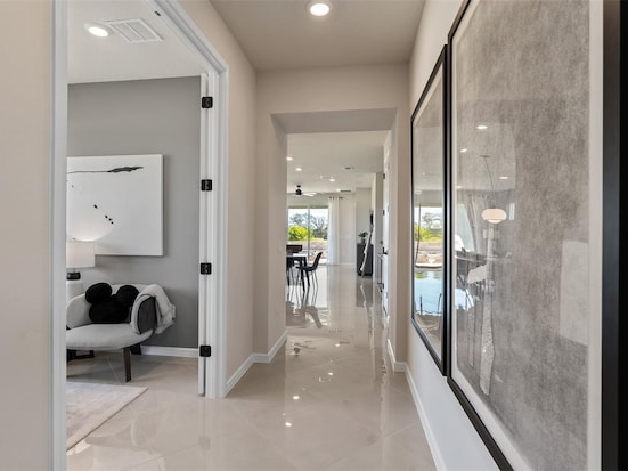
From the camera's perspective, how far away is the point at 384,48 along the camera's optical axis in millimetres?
3060

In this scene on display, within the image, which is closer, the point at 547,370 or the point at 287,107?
the point at 547,370

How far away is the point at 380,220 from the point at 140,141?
6158 millimetres

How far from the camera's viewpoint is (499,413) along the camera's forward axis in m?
1.04

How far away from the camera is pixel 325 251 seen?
15.0 metres

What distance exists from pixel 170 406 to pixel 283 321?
1736mm

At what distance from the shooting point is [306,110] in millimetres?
3425

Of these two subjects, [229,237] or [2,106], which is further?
[229,237]

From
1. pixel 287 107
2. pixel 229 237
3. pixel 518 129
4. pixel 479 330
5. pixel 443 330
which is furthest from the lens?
pixel 287 107

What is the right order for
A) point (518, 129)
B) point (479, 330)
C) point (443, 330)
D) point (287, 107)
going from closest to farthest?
1. point (518, 129)
2. point (479, 330)
3. point (443, 330)
4. point (287, 107)

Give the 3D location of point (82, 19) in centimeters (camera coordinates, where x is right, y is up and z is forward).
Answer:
(-169, 157, 255)

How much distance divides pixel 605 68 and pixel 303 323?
4.78 m

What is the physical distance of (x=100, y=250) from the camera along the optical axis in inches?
147

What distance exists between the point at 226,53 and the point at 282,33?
18.7 inches

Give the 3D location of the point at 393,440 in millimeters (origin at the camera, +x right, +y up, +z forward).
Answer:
(483, -1249, 2184)

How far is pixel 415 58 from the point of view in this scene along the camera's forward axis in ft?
9.37

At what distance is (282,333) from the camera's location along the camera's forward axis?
408 cm

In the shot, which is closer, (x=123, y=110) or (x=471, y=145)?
(x=471, y=145)

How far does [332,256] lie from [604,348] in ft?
43.6

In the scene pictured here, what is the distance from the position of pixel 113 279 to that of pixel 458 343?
11.7 ft

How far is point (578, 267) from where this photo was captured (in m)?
0.70

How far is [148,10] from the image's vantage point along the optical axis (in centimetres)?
242

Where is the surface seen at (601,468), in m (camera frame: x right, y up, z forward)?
(0.49, -0.39, 0.62)
